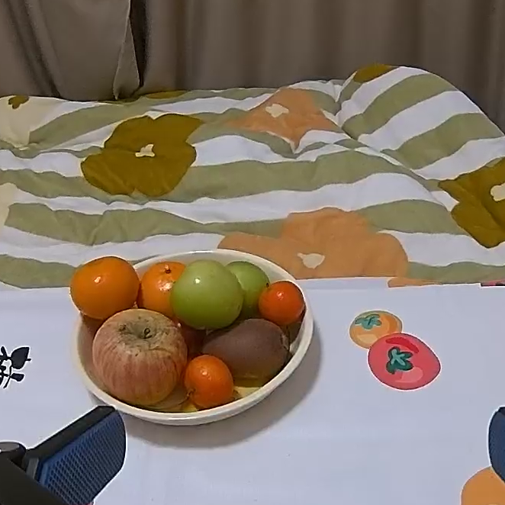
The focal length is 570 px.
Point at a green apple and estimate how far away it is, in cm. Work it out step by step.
Pixel: (207, 294)
Endpoints: (176, 280), (240, 312)
Size in pixels = √((240 − 176)² + (312 − 280)²) = 72 px
Real size ≈ 5.5 cm
Depth = focal length × real size ÷ size in pixels = 570 × 5.5 ÷ 72 = 43.5 cm
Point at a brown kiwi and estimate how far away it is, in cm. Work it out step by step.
Pixel: (249, 348)
Endpoints: (227, 328), (278, 370)
Size in pixels = √((278 − 227)² + (370 − 328)²) = 66 px
Real size ≈ 5.1 cm
Depth = focal length × real size ÷ size in pixels = 570 × 5.1 ÷ 66 = 44.0 cm
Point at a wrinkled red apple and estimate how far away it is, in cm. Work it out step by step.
Pixel: (139, 355)
Endpoints: (92, 341), (183, 370)
Size in pixels = √((183 − 92)² + (370 − 341)²) = 96 px
Real size ≈ 7.1 cm
Depth = focal length × real size ÷ size in pixels = 570 × 7.1 ÷ 96 = 42.2 cm
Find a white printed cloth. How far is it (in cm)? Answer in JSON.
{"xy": [371, 442], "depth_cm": 40.4}
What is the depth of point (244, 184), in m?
0.986
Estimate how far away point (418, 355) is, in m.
0.472
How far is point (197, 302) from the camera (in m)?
0.425
